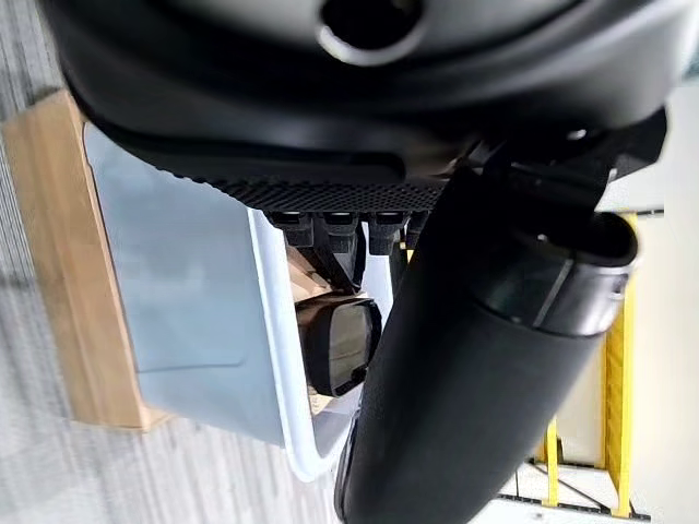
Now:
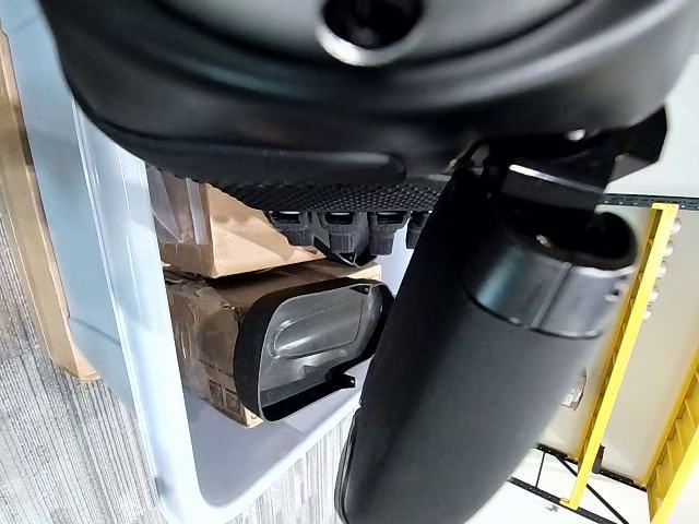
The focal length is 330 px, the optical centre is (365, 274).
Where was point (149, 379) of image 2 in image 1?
[282, 360]
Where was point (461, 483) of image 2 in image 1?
on the gripper
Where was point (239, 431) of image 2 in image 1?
hidden
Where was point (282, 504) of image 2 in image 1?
out of view
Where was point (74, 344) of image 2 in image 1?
[139, 396]
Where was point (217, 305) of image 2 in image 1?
hidden
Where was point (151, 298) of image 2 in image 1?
[287, 304]
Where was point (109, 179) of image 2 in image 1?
[270, 235]
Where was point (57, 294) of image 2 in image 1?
[125, 353]
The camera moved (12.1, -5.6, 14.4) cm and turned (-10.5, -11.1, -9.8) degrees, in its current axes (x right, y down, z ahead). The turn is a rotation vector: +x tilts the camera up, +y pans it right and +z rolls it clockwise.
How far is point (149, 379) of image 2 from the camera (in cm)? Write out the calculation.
Same point in image 1: (282, 360)
Lens distortion: small
Corrected for the turn = (282, 360) rotated by (10.5, 11.1, 9.8) degrees = (341, 287)
Shift in x = 341 - 149 = 192 px
Pixels from centre = 341 - 365 = -24 px
Depth = (focal length * move right - pixels from centre * move ahead) / shift = (330 * 12.1 - (-24) * 14.4) / 192 = (3993 - (-345.6)) / 192 = 4338.6 / 192 = 22.6 cm
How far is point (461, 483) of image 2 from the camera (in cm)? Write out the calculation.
Same point in image 1: it moves with the camera, so can't triangulate
Depth ~ 6.5 cm
